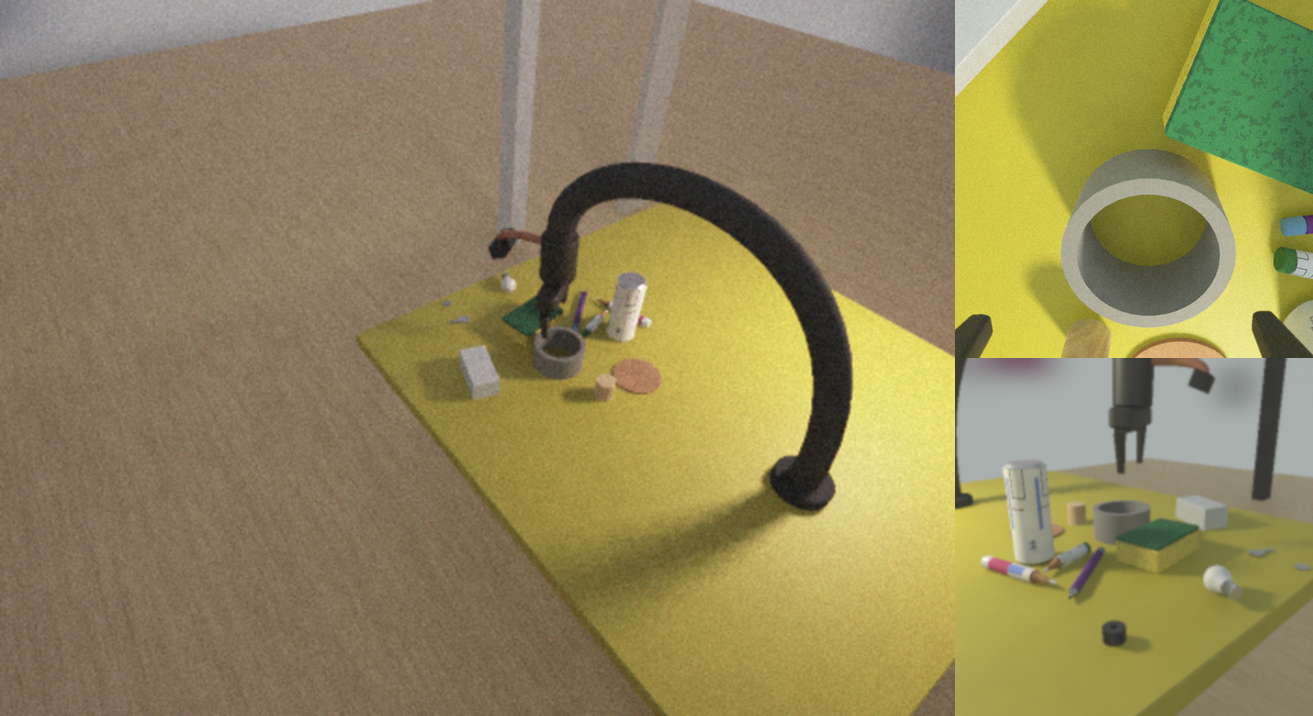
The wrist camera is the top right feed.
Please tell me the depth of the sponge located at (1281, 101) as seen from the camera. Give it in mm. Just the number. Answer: 175
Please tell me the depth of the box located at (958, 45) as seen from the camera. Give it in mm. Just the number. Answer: 171
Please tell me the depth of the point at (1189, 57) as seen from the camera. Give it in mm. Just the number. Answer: 195
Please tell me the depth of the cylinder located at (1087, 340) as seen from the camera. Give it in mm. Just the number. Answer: 257
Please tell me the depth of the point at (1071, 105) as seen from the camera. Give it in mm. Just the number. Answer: 217
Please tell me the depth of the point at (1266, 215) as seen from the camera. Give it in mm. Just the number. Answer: 239
